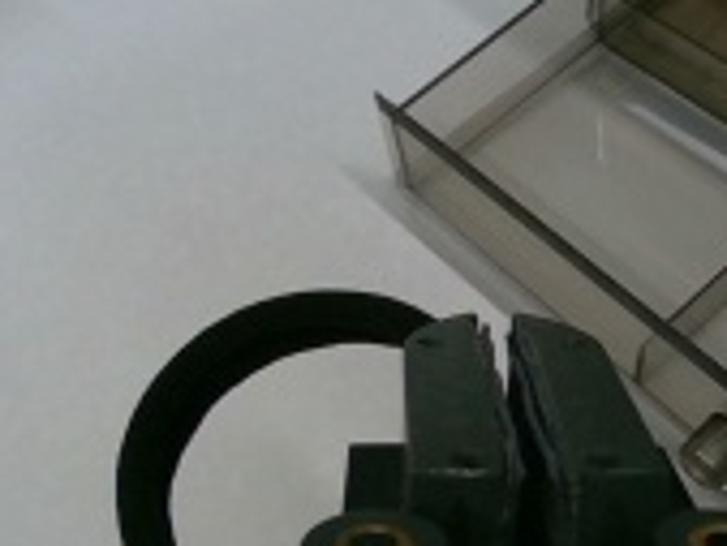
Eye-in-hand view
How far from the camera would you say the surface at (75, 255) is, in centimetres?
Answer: About 23.3 centimetres.
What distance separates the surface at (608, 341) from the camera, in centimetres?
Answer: About 18.9 centimetres.
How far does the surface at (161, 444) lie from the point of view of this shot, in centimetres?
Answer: About 10.3 centimetres.
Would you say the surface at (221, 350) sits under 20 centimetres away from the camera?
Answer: Yes.
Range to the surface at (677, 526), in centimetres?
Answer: About 6.7 centimetres.
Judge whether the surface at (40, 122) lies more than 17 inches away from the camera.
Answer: No.
